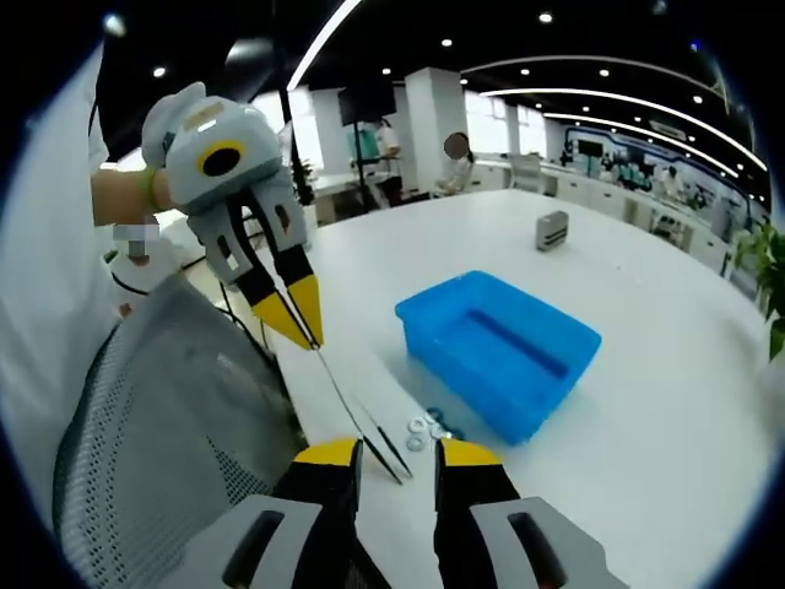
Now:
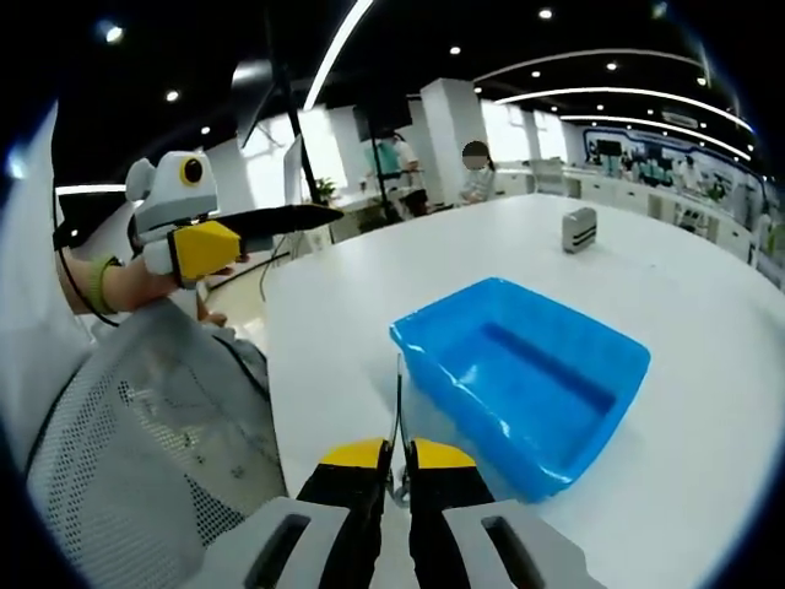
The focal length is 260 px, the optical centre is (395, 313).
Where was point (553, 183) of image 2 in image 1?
[530, 178]
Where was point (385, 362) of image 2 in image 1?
[386, 337]
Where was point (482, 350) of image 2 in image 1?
[467, 329]
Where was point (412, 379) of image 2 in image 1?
[410, 351]
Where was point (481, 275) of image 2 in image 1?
[464, 267]
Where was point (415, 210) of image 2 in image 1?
[390, 195]
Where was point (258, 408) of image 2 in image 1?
[270, 376]
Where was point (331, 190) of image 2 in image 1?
[309, 172]
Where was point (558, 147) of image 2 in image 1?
[538, 143]
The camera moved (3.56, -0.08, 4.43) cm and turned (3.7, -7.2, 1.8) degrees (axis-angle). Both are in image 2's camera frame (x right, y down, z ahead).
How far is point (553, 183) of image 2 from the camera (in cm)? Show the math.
Match in image 1: (530, 178)
Lens distortion: too large to triangulate
Estimated depth ~ 209.5 cm
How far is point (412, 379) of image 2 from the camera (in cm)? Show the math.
Match in image 1: (410, 351)
Lens distortion: small
Corrected for the turn = (410, 351) rotated by (-3.7, 7.2, -1.8) degrees = (445, 368)
Parallax in x = 445 - 412 = 33 px
Pixels from centre = 445 - 395 = 50 px
Depth = (focal length * move right - pixels from centre * move ahead) / parallax = (260 * 3.56 - 50 * 4.43) / 33 = (925.6 - 221.5) / 33 = 704.1 / 33 = 21.3 cm
